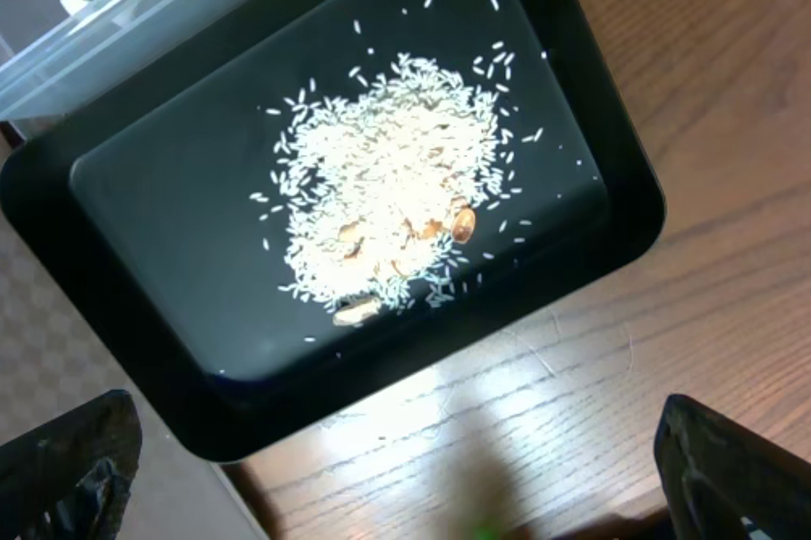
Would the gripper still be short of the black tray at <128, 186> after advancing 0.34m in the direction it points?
no
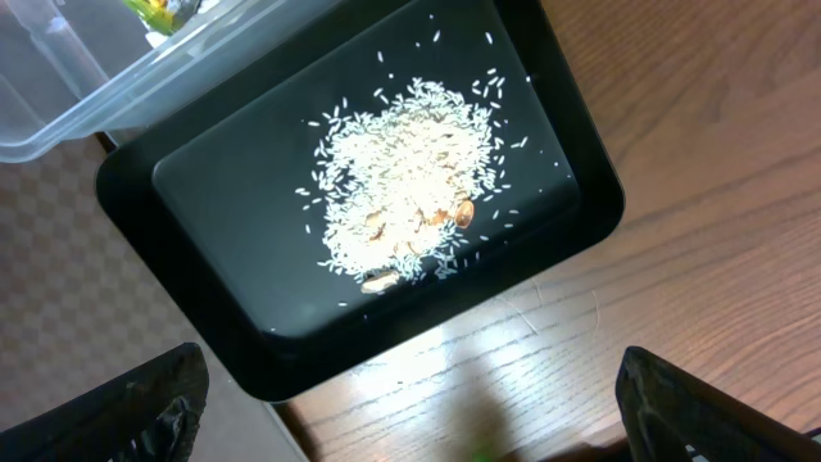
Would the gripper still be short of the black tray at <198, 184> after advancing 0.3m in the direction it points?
no
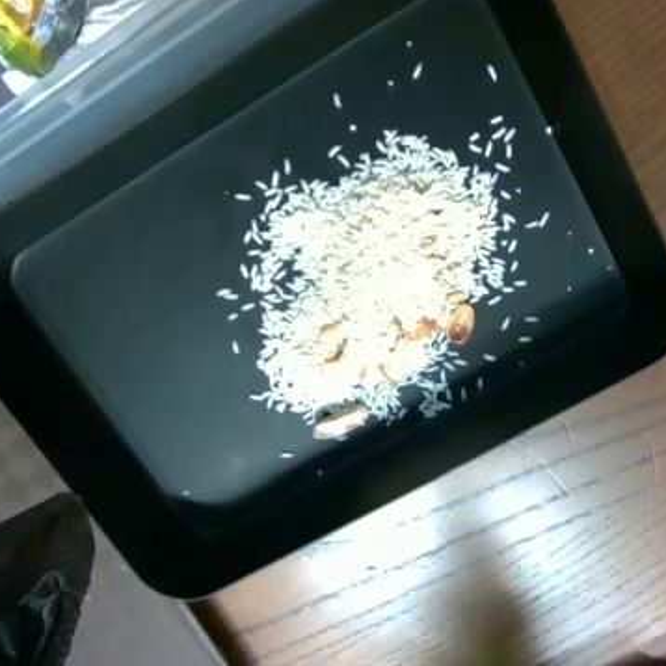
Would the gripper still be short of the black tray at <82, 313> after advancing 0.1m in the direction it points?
yes
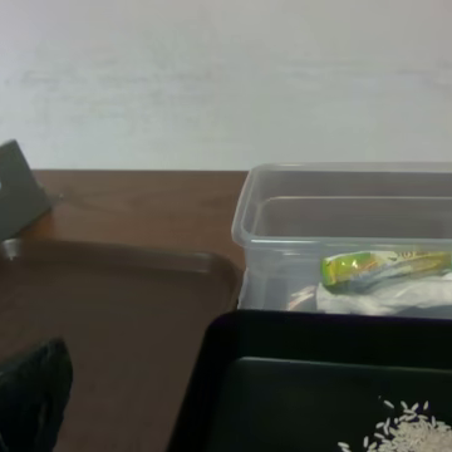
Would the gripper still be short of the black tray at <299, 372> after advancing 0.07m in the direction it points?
yes
